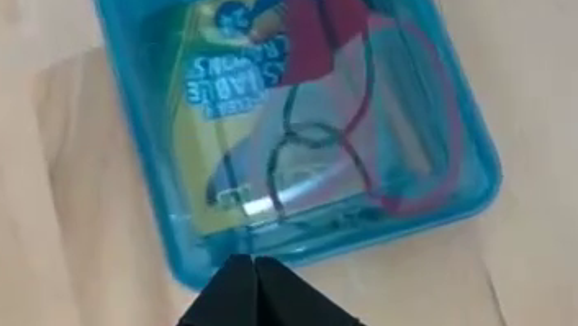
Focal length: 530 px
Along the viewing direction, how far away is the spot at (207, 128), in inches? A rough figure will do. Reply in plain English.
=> The estimated depth of the spot at (207, 128) from the camera is 9 inches.
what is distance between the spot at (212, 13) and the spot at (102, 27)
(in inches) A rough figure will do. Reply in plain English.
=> From the spot at (212, 13) to the spot at (102, 27) it is 3 inches.
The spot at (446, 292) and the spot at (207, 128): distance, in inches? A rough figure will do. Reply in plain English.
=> The 3D distance between the spot at (446, 292) and the spot at (207, 128) comes to 5 inches.
